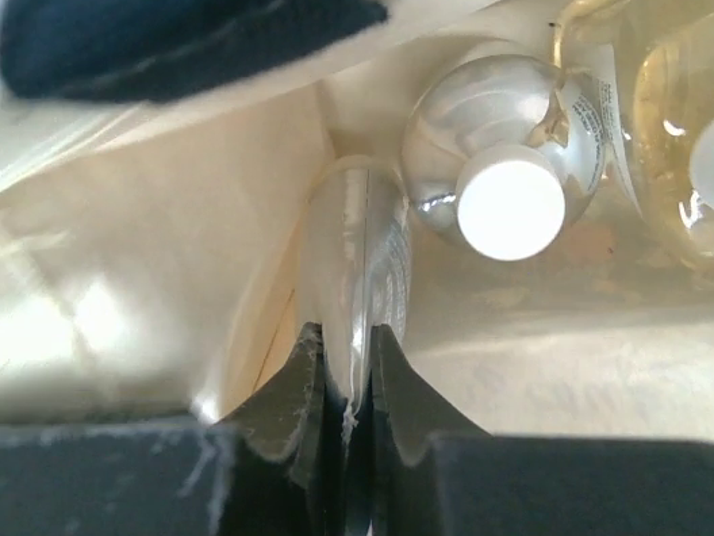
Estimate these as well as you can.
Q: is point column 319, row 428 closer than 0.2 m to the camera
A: Yep.
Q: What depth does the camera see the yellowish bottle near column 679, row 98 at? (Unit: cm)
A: 14.4 cm, roughly.
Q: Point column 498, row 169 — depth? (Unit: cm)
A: I'd estimate 14.7 cm.
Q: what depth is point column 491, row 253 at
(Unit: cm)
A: 15.6 cm from the camera.
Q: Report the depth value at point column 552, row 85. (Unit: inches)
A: 7.1 in or so.
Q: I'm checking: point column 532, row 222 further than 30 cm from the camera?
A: Nope.
